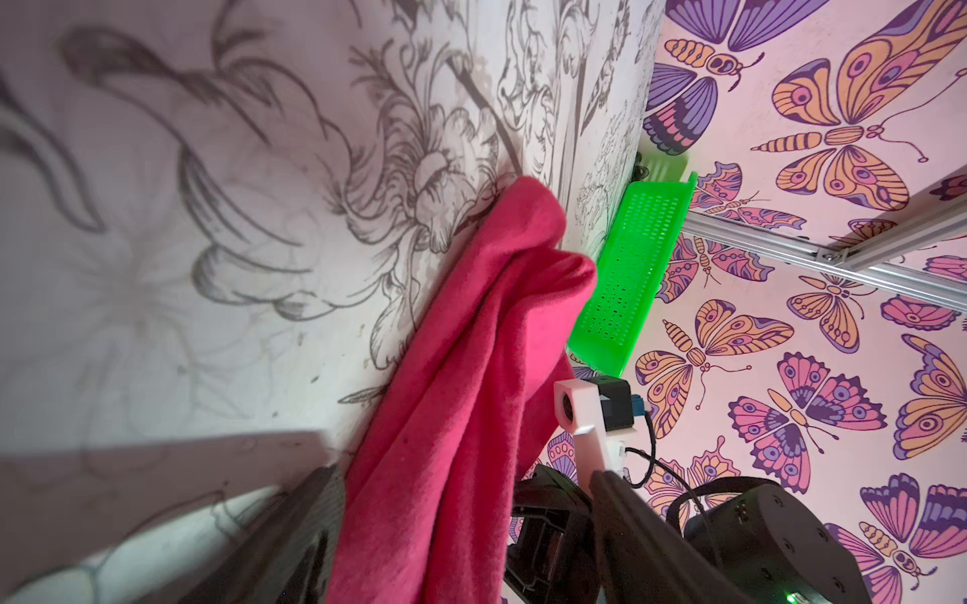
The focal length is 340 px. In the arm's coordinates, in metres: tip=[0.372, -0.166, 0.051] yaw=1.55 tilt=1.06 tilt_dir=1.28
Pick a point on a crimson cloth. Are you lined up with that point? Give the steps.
Crimson cloth: pixel (461, 392)
Going straight down, the gripper lands at: (414, 451)
Offset right in the picture ≈ 0.022 m
Offset up in the picture ≈ 0.004 m
Picture right, in the arm's axes = (cos(yaw), sin(yaw)) = (cos(1.55), sin(1.55)) = (0.021, 1.000)
Picture up, in the arm's axes = (-sin(yaw), cos(yaw)) = (-1.000, 0.021)
Move = offset right × picture right + offset up × picture up = 0.022 × (0.021, 1.000) + 0.004 × (-1.000, 0.021) = (-0.004, 0.022) m
Goal = tip + move = (0.372, -0.166) + (-0.004, 0.022) = (0.368, -0.144) m
Length of the move = √((-0.004)² + 0.022²) = 0.022 m
Lined up (within 0.02 m)? 0.022 ≥ 0.02, so no
